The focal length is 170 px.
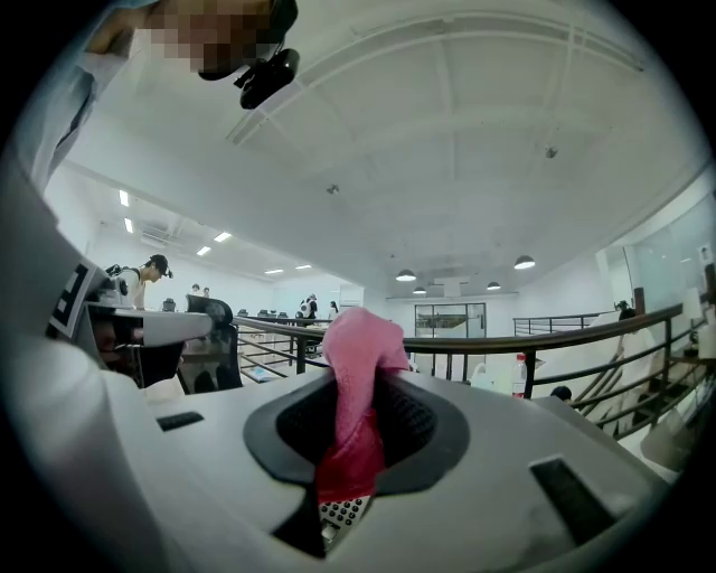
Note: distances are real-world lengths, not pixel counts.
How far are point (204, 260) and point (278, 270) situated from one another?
284.7 cm

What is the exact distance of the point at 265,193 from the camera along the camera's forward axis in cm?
237.7

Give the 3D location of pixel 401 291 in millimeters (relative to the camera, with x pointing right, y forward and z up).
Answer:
(1707, 6765, -399)

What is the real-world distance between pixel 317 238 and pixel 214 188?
2103 mm

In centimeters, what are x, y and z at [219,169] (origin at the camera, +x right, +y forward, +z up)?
(-199.0, 170.9, 160.2)

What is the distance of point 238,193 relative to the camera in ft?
6.664

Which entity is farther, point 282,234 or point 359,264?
point 359,264

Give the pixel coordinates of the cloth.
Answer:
[358, 379]

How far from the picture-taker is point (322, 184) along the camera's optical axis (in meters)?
2.896

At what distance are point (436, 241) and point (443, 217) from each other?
1.072 m

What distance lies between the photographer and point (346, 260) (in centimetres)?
439.3

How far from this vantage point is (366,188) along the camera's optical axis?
2.984m

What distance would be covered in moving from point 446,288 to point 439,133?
204.03 inches

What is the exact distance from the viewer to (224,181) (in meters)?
1.815

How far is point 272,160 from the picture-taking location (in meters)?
2.301

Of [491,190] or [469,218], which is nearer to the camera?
[491,190]

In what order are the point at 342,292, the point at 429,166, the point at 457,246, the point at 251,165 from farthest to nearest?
the point at 342,292, the point at 457,246, the point at 429,166, the point at 251,165

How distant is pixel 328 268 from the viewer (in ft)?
12.740
